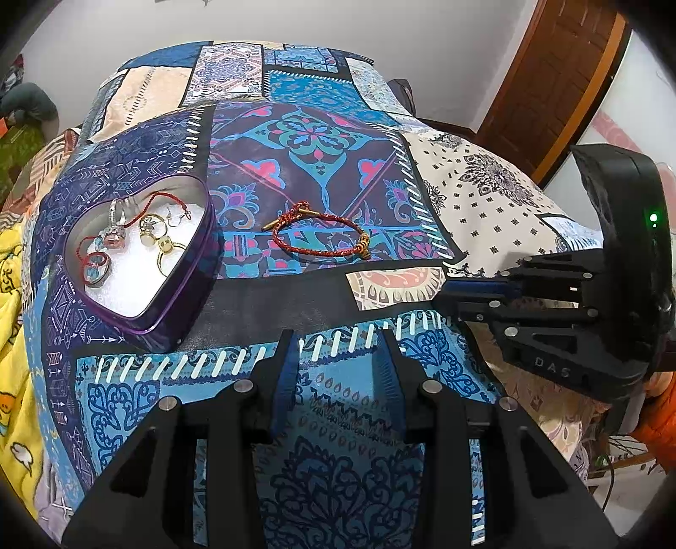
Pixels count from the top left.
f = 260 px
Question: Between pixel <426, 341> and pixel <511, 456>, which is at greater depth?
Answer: Pixel <426, 341> is more distant.

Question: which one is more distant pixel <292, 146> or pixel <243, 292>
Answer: Pixel <292, 146> lies farther out.

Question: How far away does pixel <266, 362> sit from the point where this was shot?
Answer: 0.09m.

